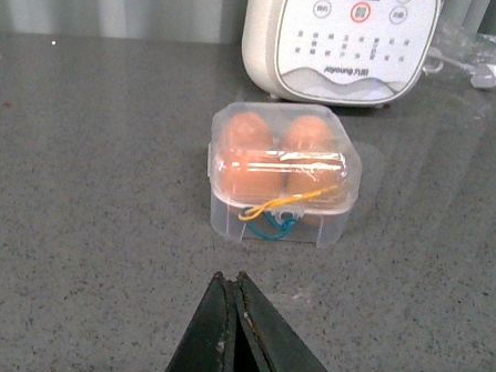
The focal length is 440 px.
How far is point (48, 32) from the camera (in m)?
0.73
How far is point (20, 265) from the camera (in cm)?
28.1
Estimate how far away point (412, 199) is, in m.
0.37
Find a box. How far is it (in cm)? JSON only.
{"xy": [284, 160], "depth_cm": 28.7}
